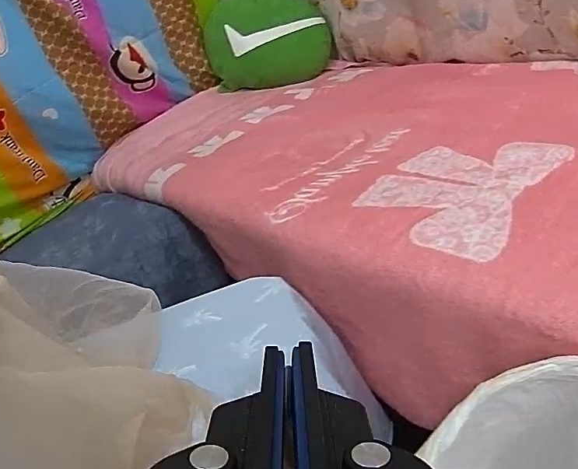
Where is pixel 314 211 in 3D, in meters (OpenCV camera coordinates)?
(0.033, -0.029, 0.612)

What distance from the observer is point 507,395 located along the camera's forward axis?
0.349 metres

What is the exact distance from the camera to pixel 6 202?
979 mm

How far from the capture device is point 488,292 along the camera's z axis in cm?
41.2

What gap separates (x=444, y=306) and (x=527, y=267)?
0.294 ft

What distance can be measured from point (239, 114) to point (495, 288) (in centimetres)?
80.3

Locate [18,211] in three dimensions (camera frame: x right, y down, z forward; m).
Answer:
(-0.643, -0.057, 1.019)

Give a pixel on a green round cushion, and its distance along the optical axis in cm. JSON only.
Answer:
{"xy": [267, 40], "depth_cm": 122.4}

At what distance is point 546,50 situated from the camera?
0.846m

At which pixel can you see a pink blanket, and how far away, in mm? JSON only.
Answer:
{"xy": [559, 253], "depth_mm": 413}

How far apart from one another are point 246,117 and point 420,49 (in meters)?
0.468

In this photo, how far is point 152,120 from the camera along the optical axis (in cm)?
121.7

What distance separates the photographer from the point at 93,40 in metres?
1.004

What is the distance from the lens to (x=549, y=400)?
350mm

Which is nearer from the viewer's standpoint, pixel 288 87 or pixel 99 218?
pixel 99 218

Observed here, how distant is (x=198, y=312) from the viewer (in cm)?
57.9

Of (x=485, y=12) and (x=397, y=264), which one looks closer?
(x=397, y=264)

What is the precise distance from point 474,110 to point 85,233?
0.799 metres
